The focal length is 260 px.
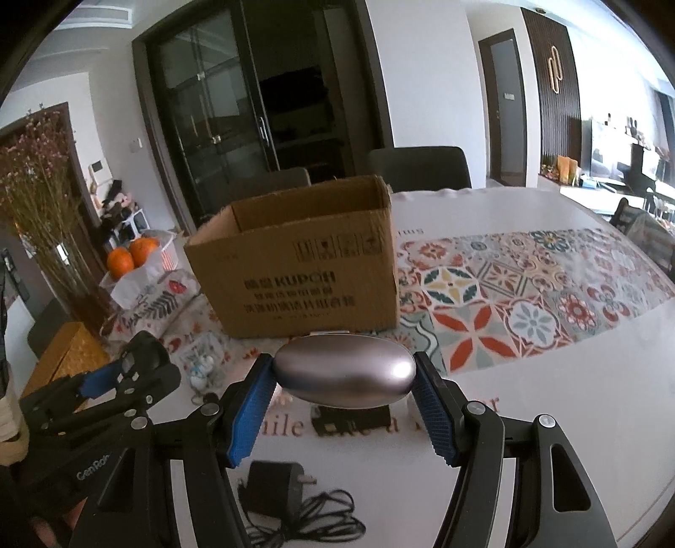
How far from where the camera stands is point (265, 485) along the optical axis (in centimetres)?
16.1

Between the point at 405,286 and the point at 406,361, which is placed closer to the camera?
the point at 406,361

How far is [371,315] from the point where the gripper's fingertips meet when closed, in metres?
0.169

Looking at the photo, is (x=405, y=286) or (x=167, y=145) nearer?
(x=405, y=286)

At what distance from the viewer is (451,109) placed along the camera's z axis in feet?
3.740

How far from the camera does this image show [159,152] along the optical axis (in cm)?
128.2

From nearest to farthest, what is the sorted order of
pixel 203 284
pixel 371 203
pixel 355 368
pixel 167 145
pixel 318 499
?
1. pixel 355 368
2. pixel 318 499
3. pixel 203 284
4. pixel 371 203
5. pixel 167 145

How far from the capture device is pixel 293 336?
0.329 meters

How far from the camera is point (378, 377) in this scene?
9.5 centimetres

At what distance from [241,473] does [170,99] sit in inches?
81.28

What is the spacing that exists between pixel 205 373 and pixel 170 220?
1.835m

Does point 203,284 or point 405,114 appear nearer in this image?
point 203,284

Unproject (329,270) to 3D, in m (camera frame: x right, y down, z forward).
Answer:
(-0.012, -0.020, 0.255)

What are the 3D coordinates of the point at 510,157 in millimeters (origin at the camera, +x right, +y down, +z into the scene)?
(2320, -1817, 2664)

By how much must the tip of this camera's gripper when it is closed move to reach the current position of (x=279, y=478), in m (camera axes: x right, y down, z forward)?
(-0.051, 0.115, 0.036)

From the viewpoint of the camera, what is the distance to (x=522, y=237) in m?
0.424

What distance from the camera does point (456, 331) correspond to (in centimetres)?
28.7

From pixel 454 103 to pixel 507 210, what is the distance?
1.086m

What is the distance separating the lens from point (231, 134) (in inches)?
53.50

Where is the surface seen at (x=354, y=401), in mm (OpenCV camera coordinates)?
(5, 44, 96)

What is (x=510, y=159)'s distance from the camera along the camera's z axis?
2698 mm

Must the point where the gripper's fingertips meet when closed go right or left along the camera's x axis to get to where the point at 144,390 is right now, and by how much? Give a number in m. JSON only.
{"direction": "left", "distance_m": 0.111}

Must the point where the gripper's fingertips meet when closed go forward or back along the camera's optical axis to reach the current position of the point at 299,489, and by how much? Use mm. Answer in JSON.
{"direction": "forward", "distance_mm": 36}

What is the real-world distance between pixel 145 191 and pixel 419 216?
77.05 inches

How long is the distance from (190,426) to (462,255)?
17.38 inches

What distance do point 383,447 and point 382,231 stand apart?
0.195 m

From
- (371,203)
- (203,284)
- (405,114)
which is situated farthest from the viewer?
(405,114)
